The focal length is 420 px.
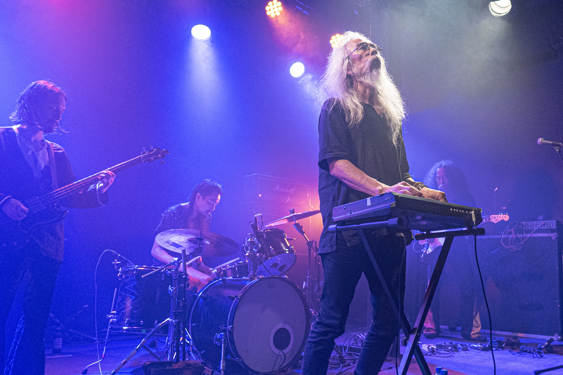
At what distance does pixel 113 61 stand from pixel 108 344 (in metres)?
3.72

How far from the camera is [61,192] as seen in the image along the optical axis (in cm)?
329

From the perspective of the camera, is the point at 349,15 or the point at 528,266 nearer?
the point at 528,266

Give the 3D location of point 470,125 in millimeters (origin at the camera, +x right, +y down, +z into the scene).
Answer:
(3390, -1113, 7273)

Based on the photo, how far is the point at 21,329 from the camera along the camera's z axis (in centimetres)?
315

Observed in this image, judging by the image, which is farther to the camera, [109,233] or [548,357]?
[109,233]

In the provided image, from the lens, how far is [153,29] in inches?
248

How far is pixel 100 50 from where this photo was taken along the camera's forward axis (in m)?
5.86

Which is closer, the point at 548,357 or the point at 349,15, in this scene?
the point at 548,357

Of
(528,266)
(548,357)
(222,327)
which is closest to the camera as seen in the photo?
(222,327)

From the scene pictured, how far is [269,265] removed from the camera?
391 centimetres

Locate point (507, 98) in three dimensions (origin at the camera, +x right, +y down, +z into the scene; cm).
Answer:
(382, -151, 683)

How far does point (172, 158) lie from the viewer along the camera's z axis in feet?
21.2

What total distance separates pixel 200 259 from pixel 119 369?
1106 millimetres

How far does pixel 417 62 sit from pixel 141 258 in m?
5.96

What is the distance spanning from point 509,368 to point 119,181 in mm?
5145

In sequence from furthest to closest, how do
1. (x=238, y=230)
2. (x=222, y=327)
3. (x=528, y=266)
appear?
(x=238, y=230) → (x=528, y=266) → (x=222, y=327)

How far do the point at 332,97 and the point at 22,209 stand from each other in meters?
2.31

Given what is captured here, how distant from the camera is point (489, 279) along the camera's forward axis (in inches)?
219

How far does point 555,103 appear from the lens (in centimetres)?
627

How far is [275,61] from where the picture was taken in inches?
297

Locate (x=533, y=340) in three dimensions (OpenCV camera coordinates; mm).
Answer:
(3220, 1946, 5052)

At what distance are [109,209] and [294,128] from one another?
3651 millimetres
